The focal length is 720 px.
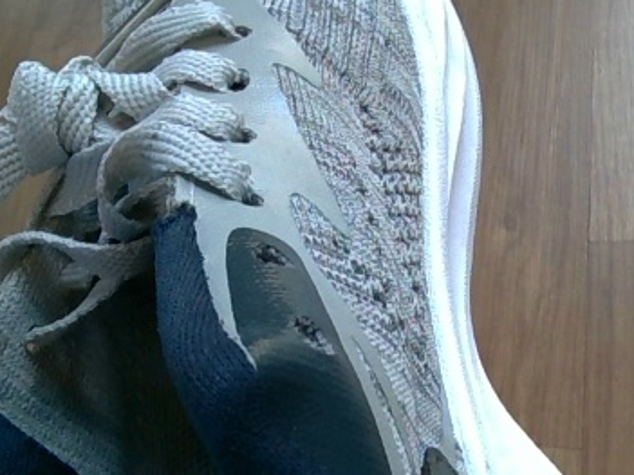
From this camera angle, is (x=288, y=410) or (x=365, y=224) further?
(x=365, y=224)

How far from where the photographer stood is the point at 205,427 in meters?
0.070

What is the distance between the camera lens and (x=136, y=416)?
0.105 meters

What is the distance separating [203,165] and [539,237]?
0.472 metres

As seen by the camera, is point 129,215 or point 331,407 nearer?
point 331,407

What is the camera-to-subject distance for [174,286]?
0.078 metres

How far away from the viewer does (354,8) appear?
148mm

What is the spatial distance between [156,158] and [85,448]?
4.4 centimetres

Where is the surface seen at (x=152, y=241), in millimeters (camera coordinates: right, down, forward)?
(-21, 1, 94)

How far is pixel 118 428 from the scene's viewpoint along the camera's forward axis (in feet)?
0.344

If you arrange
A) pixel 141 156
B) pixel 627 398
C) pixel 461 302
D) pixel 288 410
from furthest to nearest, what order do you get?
1. pixel 627 398
2. pixel 461 302
3. pixel 141 156
4. pixel 288 410

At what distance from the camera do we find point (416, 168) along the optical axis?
14.0 centimetres

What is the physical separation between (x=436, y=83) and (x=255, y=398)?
10.4cm

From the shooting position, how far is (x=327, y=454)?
0.070 meters

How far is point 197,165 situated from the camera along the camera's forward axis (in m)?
0.090

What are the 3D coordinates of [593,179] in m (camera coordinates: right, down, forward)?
(0.204, -0.042, 0.529)

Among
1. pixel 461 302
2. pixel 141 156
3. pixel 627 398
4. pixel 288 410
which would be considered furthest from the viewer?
pixel 627 398

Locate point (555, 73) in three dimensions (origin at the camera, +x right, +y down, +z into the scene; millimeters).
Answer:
(187, -128, 570)

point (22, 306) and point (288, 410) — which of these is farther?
point (22, 306)

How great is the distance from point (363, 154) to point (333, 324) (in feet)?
0.166

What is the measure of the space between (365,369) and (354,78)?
2.75 inches

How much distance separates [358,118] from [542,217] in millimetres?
431

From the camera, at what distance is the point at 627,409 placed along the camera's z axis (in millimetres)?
466
